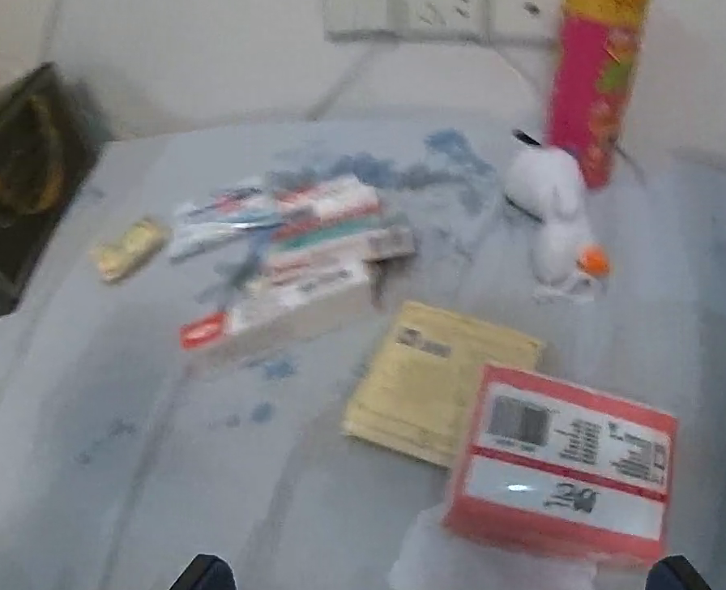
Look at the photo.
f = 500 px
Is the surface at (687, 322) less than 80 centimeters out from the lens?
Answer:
Yes
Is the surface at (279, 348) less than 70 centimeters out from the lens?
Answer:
Yes
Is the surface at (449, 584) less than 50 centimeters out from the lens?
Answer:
Yes
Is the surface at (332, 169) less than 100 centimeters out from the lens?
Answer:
Yes
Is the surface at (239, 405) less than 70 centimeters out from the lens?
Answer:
Yes
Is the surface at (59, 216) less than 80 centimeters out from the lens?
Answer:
Yes
